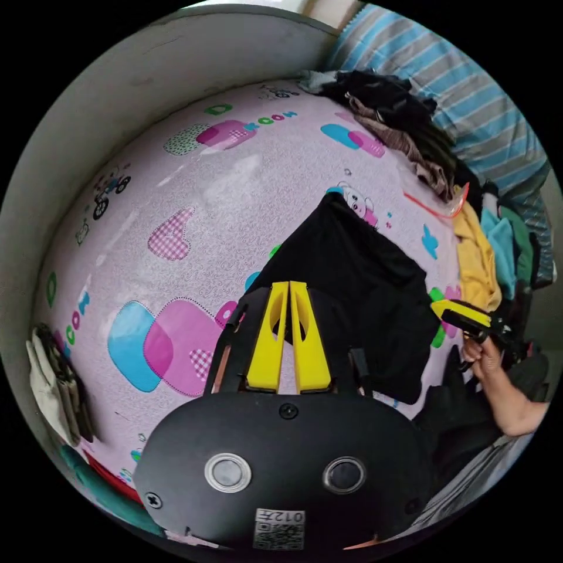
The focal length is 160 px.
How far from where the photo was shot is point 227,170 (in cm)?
23.8

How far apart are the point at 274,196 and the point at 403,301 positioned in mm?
283

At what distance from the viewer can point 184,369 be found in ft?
0.593

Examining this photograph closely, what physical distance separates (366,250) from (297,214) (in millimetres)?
123

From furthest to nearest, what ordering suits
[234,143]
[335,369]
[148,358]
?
1. [234,143]
2. [148,358]
3. [335,369]

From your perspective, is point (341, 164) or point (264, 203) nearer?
point (264, 203)

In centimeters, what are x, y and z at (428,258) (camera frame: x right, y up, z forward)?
(32.8, 6.4, 28.5)

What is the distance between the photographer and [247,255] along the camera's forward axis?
0.721 ft

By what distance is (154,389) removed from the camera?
6.54 inches

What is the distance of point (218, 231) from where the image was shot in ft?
0.718

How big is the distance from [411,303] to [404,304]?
0.019 meters

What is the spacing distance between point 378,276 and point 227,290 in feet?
0.759

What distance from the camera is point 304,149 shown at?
0.277 m

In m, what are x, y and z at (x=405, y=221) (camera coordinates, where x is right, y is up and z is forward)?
(0.269, 0.144, 0.290)

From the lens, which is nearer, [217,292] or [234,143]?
[217,292]

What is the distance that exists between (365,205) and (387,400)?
1.193ft

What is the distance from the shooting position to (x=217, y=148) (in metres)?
0.245

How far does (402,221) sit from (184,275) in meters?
0.419

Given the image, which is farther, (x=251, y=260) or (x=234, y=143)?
(x=234, y=143)

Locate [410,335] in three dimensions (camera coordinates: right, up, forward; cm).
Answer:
(22.8, -8.8, 23.6)

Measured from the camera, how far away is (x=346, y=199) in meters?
0.267

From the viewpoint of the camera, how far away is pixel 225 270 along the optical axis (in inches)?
8.34

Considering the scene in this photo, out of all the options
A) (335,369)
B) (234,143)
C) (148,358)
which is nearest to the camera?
(335,369)
